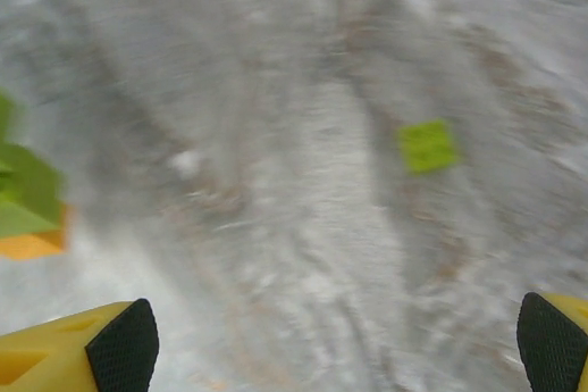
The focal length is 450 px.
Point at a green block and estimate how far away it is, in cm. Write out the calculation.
Pixel: (428, 149)
Edge pixels: (402, 153), (453, 138)
Size in the image = √((453 − 402)² + (153 − 138)²) = 53 px
Real size ≈ 3.5 cm
Distance = focal length × real size ÷ size in the image = 450 × 3.5 ÷ 53 = 29.7 cm
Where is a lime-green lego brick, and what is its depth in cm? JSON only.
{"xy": [19, 206], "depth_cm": 21.4}
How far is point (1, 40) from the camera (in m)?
0.371
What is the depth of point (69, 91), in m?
0.351
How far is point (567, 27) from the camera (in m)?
0.340
